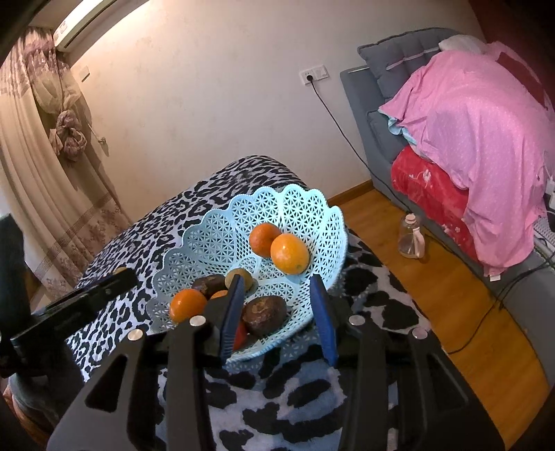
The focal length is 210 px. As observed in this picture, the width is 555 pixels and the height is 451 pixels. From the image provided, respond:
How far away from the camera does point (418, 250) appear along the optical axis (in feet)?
2.755

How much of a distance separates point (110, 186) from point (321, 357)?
1.618 meters

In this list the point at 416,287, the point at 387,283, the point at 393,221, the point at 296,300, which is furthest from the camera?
the point at 393,221

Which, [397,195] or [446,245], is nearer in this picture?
[446,245]

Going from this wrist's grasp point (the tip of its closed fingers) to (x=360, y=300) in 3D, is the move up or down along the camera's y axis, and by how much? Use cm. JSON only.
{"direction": "down", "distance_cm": 2.5}

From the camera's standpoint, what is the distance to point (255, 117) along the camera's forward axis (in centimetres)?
114.3

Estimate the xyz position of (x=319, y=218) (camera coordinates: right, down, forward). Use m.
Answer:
(0.046, -0.010, 0.217)

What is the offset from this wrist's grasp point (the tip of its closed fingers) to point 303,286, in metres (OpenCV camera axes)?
(0.027, 0.021, 0.073)

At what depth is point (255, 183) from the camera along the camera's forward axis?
1.427ft

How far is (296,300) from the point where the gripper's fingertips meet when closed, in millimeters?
73

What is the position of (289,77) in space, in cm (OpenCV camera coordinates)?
(8.4, -89.3, 104.4)

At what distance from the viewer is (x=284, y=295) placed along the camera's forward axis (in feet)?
0.668

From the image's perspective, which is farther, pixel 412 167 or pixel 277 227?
pixel 412 167

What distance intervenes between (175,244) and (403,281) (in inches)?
37.09

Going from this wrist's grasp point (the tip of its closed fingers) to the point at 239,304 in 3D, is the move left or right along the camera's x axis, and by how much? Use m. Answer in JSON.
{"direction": "left", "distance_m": 0.019}

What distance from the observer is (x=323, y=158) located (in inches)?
52.19

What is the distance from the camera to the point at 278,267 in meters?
0.210

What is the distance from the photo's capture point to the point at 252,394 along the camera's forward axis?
0.123m

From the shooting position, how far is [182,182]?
49.86 inches

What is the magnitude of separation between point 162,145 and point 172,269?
3.894 feet

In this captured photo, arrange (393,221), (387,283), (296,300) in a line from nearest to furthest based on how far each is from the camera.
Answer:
(387,283)
(296,300)
(393,221)

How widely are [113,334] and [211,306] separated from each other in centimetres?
32.1

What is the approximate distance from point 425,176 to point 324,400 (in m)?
1.064

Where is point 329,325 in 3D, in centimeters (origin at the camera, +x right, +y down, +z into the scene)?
(2.2, 3.9, 7.7)

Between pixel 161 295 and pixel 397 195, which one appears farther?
pixel 397 195

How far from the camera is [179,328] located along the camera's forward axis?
7.1cm

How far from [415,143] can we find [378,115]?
289 mm
